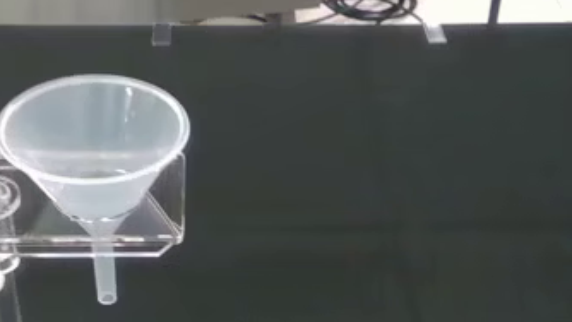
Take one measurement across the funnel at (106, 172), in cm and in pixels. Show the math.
Physical size ≈ 7.3 cm
Edge pixels: (56, 205), (187, 119)
Size in pixels = sqrt((187 - 56)^2 + (205 - 119)^2) = 157 px
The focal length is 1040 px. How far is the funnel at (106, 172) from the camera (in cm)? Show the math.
Depth = focal length * physical size / size in pixels = 1040 * 7.3 / 157 = 48.4 cm
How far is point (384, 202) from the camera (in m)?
0.828
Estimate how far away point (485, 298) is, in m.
0.745
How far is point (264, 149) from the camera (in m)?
0.880
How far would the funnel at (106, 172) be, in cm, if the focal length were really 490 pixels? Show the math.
Depth = focal length * physical size / size in pixels = 490 * 7.3 / 157 = 22.8 cm
